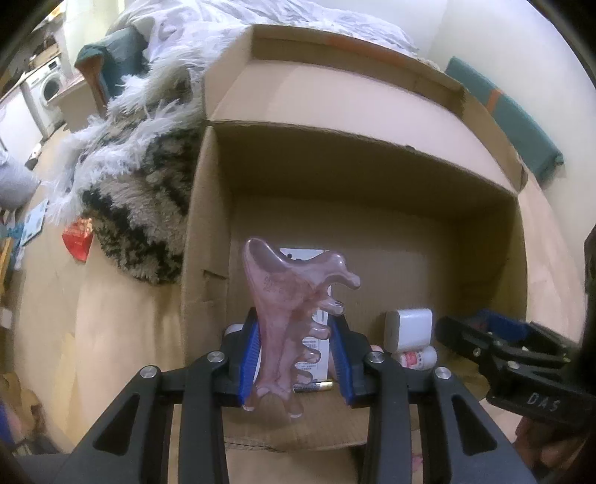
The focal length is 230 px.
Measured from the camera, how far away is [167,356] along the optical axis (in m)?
0.17

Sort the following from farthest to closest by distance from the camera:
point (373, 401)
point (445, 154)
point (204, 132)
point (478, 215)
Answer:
point (478, 215)
point (445, 154)
point (204, 132)
point (373, 401)

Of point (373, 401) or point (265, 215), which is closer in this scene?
point (373, 401)

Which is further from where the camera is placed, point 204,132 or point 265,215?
point 265,215

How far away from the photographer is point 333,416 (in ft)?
0.42

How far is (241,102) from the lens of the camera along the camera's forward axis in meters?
0.12

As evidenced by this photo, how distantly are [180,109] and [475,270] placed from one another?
1.135 ft

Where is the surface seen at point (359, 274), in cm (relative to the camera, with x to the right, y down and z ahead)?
(6.1, 2.0, 21.2)

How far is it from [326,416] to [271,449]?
2.01 inches

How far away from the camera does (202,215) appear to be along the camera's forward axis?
11.5 centimetres

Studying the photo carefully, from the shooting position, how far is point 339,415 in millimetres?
129

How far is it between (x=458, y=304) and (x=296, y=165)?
244 mm

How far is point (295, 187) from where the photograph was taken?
18.9cm

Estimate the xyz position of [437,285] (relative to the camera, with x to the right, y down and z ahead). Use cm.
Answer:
(16.1, 3.7, 22.4)

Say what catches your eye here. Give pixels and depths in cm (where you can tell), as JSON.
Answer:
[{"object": "battery", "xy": [313, 387], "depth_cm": 16.6}, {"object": "teal cushion", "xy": [522, 123]}, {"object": "red label", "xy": [413, 357], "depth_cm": 18.3}, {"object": "red packet", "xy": [78, 242]}, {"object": "shaggy black-and-white blanket", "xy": [142, 194], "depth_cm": 15.8}, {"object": "pink marbled comb-shaped scraper", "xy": [291, 320], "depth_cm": 11.8}]

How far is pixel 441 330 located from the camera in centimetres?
12.0

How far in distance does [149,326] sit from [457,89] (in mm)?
474

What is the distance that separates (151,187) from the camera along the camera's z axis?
159 millimetres
